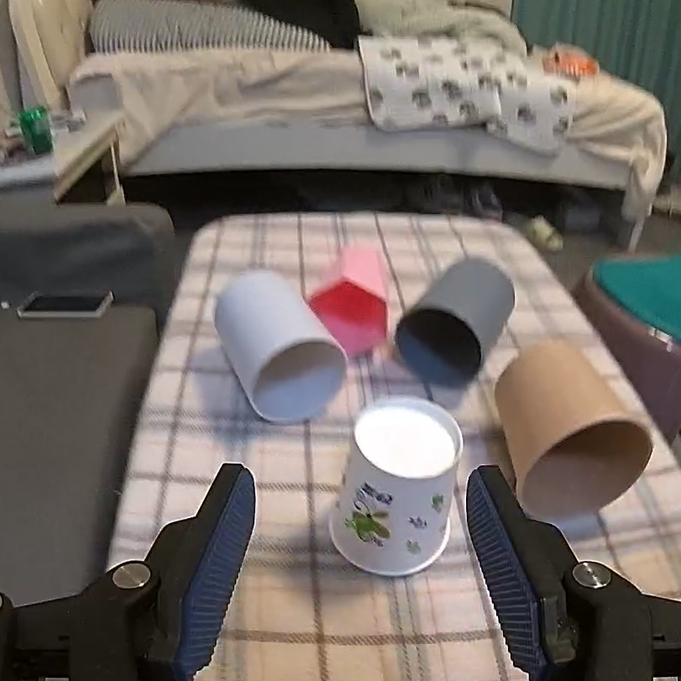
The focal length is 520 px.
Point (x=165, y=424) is 0 mm above the work surface.
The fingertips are 159 mm off the work surface.
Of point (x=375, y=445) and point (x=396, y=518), point (x=396, y=518) is lower.
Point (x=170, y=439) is 0 mm above the work surface.
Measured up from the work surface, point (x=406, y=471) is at 80 mm.
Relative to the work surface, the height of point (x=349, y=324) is 31 mm.
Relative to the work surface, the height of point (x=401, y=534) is 38 mm.
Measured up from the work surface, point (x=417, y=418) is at 80 mm.
